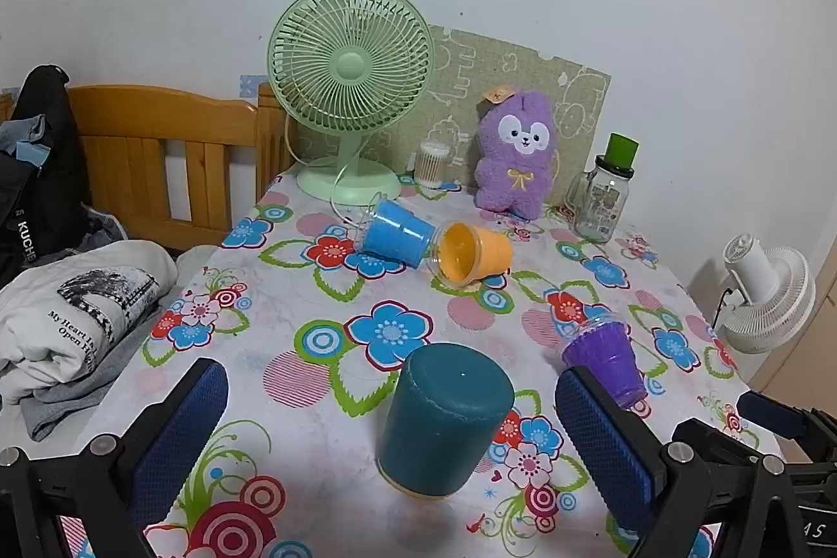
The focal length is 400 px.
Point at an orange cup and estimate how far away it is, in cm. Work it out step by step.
Position in the image: (472, 251)
Endpoints: (437, 259), (510, 243)
Span in the image = √((510 - 437)² + (259 - 243)²) = 75 px
Actual span ≈ 9.0 cm
Depth = focal length · actual span / span in the image = 400 · 9.0 / 75 = 48.0 cm
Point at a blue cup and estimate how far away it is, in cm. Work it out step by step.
Position in the image: (396, 233)
Endpoints: (369, 223), (428, 245)
Span in the image = √((428 - 369)² + (245 - 223)²) = 63 px
Actual span ≈ 7.2 cm
Depth = focal length · actual span / span in the image = 400 · 7.2 / 63 = 45.7 cm
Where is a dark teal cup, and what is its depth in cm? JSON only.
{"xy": [443, 420], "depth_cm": 18.2}
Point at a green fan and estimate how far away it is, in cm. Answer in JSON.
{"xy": [350, 83], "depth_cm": 46.1}
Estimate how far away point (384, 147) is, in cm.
72.1
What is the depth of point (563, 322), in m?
0.420
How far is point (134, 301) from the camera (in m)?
0.480
